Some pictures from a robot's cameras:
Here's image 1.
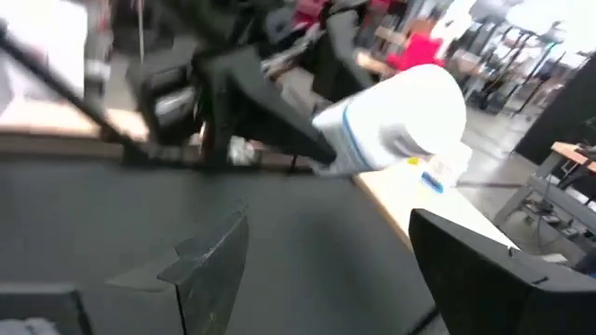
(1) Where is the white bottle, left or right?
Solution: Right.
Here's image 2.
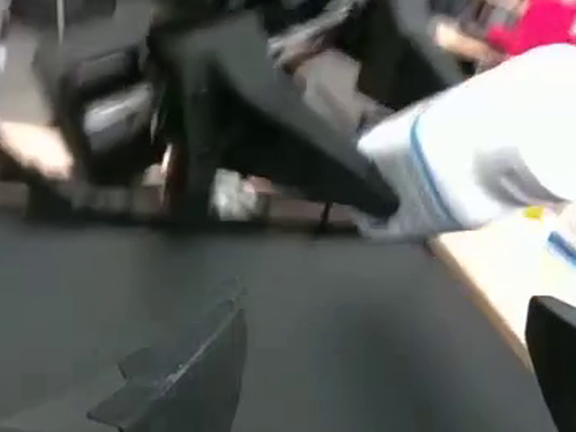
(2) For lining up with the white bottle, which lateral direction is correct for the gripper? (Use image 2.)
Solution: Right.
